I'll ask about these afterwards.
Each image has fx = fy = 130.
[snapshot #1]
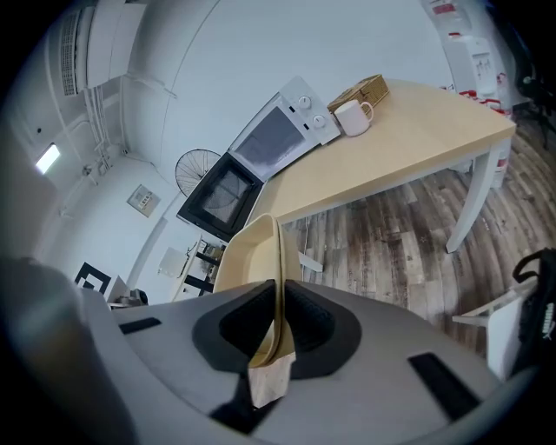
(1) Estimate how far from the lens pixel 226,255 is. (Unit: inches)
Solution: approximately 7.8 inches
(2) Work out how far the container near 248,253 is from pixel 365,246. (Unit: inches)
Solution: approximately 39.0 inches
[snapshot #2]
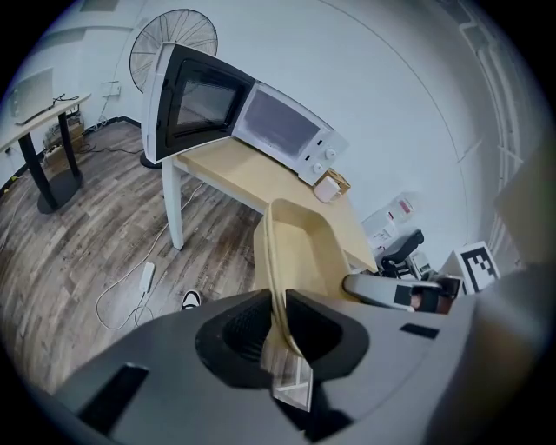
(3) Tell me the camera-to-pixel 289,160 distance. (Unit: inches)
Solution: approximately 21.8 inches
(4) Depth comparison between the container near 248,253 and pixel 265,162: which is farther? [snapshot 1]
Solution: pixel 265,162
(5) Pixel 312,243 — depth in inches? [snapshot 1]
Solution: approximately 50.4 inches
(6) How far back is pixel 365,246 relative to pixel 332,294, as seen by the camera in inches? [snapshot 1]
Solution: approximately 31.8 inches
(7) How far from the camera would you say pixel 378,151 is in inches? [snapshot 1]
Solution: approximately 10.3 inches
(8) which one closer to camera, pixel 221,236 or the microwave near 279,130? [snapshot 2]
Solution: the microwave near 279,130
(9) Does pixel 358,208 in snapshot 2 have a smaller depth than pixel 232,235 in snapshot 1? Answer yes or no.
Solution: no
